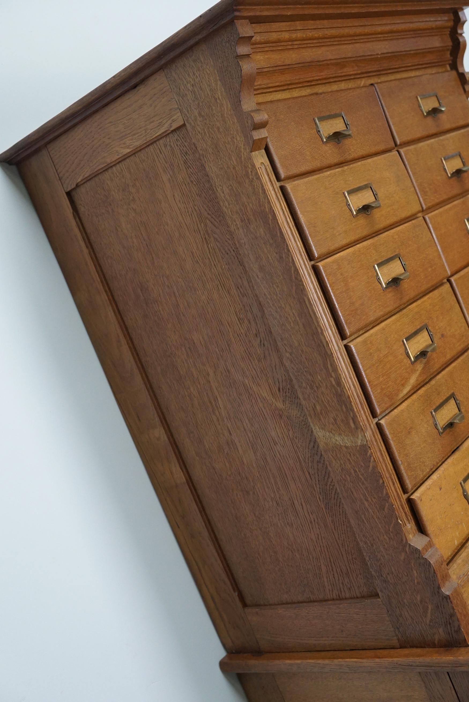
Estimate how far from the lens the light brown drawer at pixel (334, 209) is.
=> Looking through the camera, the light brown drawer at pixel (334, 209) is about 174.8 centimeters away.
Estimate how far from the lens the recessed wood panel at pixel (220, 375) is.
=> Looking through the camera, the recessed wood panel at pixel (220, 375) is about 182.9 centimeters away.
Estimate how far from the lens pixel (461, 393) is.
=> Looking through the camera, pixel (461, 393) is about 191.0 centimeters away.
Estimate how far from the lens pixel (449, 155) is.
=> Looking through the camera, pixel (449, 155) is about 211.2 centimeters away.
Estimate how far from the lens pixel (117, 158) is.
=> Looking through the camera, pixel (117, 158) is about 180.8 centimeters away.
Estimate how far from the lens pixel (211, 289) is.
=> Looking through the camera, pixel (211, 289) is about 177.9 centimeters away.
